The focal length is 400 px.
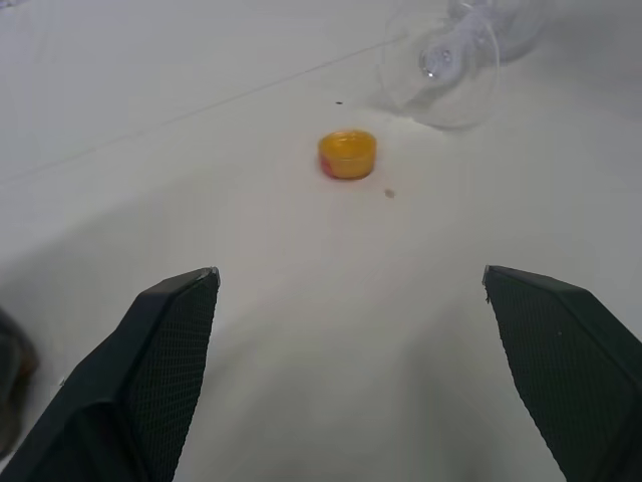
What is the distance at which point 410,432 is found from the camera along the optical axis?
0.374 feet

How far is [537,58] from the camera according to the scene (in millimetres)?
264

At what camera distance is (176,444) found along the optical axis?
72 millimetres

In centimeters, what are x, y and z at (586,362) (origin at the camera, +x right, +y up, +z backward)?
(4.5, -2.0, -6.6)

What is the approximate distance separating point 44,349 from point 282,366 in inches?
3.41

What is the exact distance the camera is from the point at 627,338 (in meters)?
0.064

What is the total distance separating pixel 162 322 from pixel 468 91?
0.780ft

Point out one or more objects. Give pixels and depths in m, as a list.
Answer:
- cap [347,155]: 0.202 m

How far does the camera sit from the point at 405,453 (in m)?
0.110

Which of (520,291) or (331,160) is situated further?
(331,160)

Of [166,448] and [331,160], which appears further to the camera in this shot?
[331,160]

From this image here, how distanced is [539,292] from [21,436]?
15.0cm

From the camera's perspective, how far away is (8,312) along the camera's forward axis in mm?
148

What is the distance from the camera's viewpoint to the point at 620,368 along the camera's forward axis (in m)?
0.059

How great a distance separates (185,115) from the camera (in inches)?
9.27

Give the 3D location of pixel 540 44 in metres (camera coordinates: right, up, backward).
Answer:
(0.156, 0.141, -0.276)

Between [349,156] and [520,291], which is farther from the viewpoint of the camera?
[349,156]

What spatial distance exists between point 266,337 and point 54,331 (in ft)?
0.262
